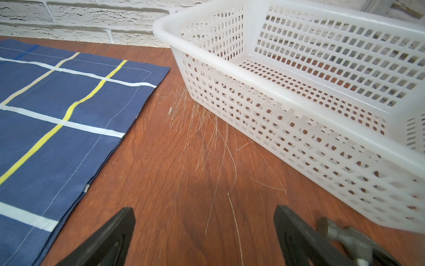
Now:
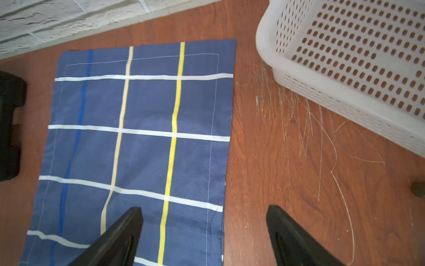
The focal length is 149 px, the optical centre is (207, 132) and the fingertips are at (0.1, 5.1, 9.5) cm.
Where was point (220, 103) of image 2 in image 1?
[132, 104]
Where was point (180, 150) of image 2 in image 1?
[56, 139]
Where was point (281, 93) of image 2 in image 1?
[195, 109]
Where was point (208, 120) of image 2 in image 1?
[110, 114]
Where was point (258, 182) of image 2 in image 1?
[134, 195]
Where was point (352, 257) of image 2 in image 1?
out of view
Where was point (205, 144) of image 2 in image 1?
[91, 138]
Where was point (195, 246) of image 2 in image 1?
out of view
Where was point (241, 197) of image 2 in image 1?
[100, 214]
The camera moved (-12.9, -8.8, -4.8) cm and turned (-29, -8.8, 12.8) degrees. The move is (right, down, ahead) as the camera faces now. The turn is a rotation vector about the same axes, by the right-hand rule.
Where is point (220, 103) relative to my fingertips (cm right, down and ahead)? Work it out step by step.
Same point in image 1: (132, 104)
Lens distortion: small
With the camera's turn undone = (132, 104) rotated by (29, 8.8, -12.8) degrees = (132, 36)
Disparity in x = 132 − 220 = -88 px
Pixels from centre = 132 − 207 = -75 px
Depth = (focal length × move right − pixels from centre × move ahead) ÷ disparity = (149 × (-12.9) − (-75) × (-4.8)) ÷ (-88) = (-1922.1 − 360) ÷ (-88) = -2282.1 ÷ (-88) = 25.9 cm
Right of the camera ≈ 2.1 cm
Down from the camera ≈ -4.7 cm
Offset = (right, down, depth) − fingertips = (2.1, -4.7, 25.9) − (0.1, 5.1, 9.5) = (2.0, -9.8, 16.4) cm
Between the fingers? no
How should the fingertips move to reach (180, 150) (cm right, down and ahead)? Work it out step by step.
Same point in image 1: (56, 139)
Lens distortion: small
With the camera's turn undone = (56, 139) rotated by (29, 8.8, -12.8) degrees = (87, 94)
Disparity in x = 87 − 180 = -93 px
Pixels from centre = 87 − 207 = -120 px
Depth = (focal length × move right − pixels from centre × move ahead) ÷ disparity = (149 × (-12.9) − (-120) × (-4.8)) ÷ (-93) = (-1922.1 − 576) ÷ (-93) = -2498.1 ÷ (-93) = 26.9 cm
Right of the camera ≈ -4.9 cm
Down from the camera ≈ 3.1 cm
Offset = (right, down, depth) − fingertips = (-4.9, 3.1, 26.9) − (0.1, 5.1, 9.5) = (-5.0, -2.0, 17.4) cm
Between the fingers? no
